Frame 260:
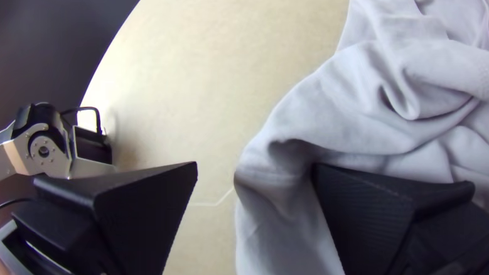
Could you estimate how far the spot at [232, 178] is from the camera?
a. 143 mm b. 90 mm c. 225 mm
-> a. 143 mm
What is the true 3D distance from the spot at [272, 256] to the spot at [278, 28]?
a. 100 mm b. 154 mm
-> b. 154 mm
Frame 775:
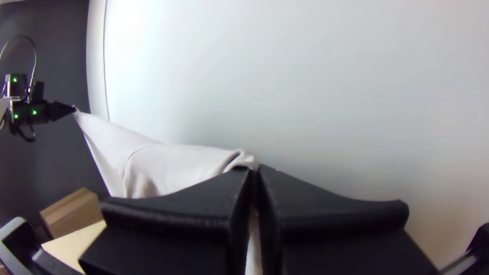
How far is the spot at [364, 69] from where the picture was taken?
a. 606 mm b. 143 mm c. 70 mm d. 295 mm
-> d. 295 mm
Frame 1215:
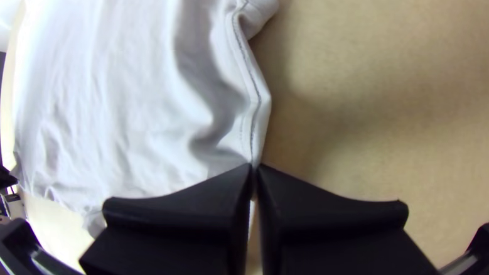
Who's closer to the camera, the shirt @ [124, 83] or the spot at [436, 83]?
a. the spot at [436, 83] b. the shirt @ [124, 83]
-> a. the spot at [436, 83]
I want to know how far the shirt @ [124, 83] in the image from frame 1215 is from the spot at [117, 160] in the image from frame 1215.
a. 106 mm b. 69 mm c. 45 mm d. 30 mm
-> b. 69 mm
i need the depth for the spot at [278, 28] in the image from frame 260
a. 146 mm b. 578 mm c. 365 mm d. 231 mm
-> a. 146 mm
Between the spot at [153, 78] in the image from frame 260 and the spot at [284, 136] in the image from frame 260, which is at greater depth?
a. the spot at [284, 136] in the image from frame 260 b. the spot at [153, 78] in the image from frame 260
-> b. the spot at [153, 78] in the image from frame 260
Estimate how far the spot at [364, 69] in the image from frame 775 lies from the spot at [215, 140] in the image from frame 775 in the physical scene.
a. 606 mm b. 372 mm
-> b. 372 mm
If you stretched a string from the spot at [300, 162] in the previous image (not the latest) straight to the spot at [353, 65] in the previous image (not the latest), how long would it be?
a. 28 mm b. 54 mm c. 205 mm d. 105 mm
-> c. 205 mm
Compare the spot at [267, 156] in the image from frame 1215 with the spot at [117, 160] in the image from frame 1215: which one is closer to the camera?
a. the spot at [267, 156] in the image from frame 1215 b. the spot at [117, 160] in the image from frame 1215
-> a. the spot at [267, 156] in the image from frame 1215
